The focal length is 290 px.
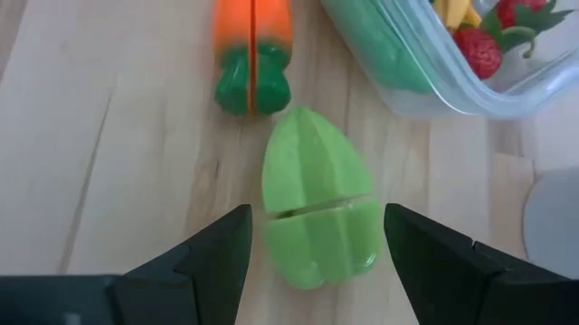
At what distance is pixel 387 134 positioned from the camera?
0.173 meters

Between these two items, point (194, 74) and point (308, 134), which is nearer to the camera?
point (308, 134)

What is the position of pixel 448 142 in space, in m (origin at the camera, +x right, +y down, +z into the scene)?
(0.099, -0.014, 0.184)

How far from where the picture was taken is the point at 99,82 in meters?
0.138

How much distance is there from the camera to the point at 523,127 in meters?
0.202

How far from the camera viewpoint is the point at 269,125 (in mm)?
156

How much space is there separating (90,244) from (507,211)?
0.233m

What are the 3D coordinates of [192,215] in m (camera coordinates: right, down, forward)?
(-0.047, 0.024, 0.138)

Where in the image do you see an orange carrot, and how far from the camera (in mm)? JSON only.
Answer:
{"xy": [253, 37], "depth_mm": 127}

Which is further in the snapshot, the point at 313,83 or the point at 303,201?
the point at 313,83

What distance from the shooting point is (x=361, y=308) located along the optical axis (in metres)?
0.151

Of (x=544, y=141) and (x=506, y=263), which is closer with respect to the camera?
(x=506, y=263)

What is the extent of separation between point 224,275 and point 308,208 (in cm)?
4.9

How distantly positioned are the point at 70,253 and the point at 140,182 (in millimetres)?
40

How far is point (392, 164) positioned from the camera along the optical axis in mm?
170

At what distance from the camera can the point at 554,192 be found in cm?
17.9

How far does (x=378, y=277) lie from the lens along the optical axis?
15.6cm

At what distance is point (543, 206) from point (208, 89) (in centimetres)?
21.0
